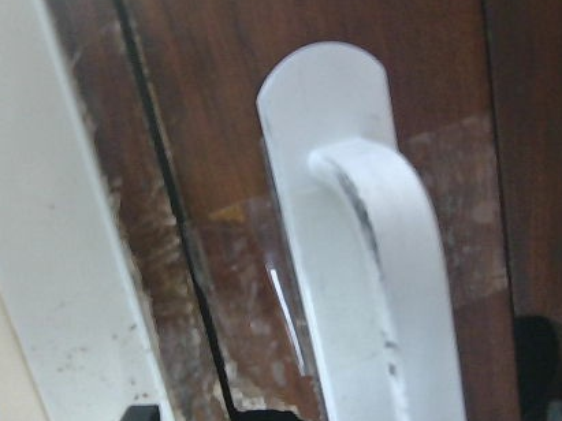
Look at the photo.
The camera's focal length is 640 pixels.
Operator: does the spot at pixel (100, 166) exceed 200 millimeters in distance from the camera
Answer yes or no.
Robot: No.
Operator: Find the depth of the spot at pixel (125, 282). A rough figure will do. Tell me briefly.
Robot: That's 146 millimeters.
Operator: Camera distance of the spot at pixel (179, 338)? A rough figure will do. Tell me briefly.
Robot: 146 millimeters from the camera.
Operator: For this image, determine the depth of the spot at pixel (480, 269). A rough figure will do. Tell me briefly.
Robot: The camera is 164 millimeters from the spot at pixel (480, 269).
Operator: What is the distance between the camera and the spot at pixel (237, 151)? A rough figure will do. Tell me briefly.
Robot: 140 millimeters.
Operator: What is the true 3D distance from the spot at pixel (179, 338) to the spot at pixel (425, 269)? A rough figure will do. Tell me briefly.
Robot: The distance is about 59 millimeters.
